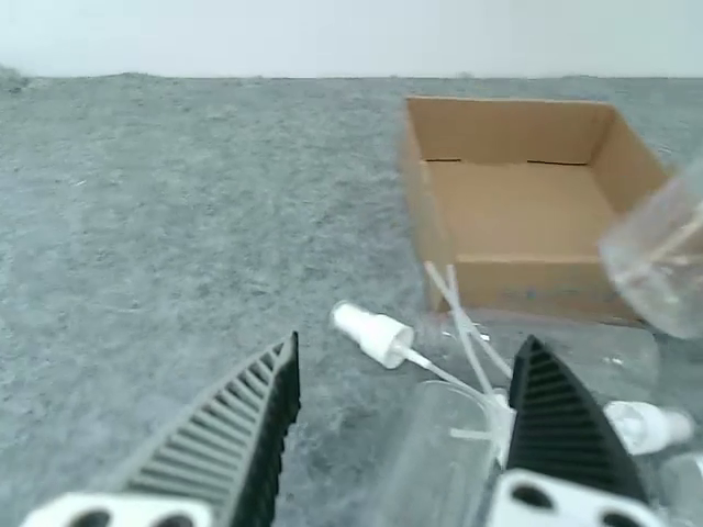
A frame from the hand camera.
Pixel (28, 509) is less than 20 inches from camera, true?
yes
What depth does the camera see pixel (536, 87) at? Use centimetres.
48.7
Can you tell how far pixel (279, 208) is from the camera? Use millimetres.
336
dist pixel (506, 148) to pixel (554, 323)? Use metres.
0.155
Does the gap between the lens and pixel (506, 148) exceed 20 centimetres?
yes
